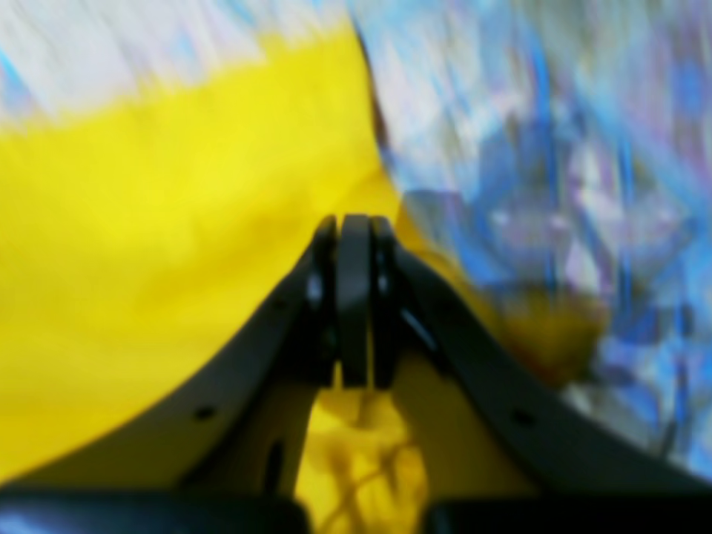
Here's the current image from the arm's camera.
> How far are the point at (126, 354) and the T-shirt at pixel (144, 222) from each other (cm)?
6.4 cm
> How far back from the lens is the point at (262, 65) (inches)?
7.6 in
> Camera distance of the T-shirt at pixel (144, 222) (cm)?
19.6 cm
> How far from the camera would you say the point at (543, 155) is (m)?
0.184 m
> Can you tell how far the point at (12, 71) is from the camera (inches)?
7.9 in
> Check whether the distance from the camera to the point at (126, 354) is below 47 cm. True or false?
true
